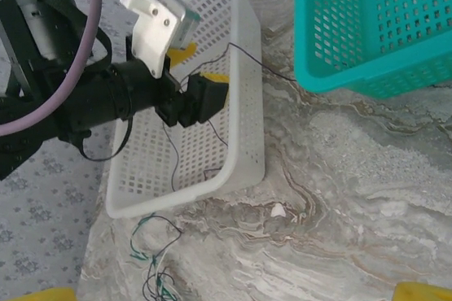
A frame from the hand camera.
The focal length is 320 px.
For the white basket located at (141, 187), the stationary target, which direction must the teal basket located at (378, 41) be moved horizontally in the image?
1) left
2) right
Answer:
1
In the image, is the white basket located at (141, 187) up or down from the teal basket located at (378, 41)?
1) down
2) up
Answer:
1
